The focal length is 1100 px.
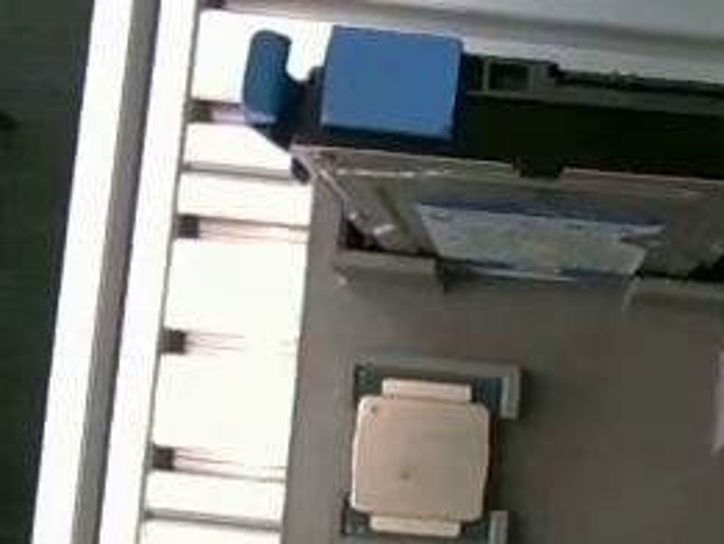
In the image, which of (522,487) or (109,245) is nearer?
(522,487)

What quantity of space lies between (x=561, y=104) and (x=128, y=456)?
22.6 centimetres

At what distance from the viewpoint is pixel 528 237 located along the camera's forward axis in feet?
0.942

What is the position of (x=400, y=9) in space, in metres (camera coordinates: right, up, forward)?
(0.015, 0.090, 0.393)

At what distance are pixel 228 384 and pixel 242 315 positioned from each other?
0.024 metres

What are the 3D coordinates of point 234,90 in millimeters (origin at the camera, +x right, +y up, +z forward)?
(-42, 62, 397)

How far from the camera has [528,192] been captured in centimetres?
23.6

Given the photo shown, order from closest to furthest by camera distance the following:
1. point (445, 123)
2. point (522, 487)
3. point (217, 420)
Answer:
point (445, 123)
point (522, 487)
point (217, 420)

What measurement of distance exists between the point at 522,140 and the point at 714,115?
1.53 inches

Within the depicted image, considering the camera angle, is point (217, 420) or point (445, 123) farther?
point (217, 420)

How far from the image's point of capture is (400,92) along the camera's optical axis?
222 millimetres

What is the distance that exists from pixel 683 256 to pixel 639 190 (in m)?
0.073

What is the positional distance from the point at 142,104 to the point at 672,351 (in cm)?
20.4

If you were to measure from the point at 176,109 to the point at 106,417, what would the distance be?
109 mm

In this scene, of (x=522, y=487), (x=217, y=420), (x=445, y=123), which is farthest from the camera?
(x=217, y=420)

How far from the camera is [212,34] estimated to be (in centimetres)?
40.1

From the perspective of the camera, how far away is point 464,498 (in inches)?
13.57

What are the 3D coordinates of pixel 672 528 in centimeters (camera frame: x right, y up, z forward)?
(10.2, -8.4, 34.5)

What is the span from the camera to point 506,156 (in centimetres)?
22.1

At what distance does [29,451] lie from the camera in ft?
4.208

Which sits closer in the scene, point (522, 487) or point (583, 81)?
point (583, 81)

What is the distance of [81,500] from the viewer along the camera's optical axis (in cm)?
38.8

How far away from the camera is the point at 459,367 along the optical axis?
13.88 inches
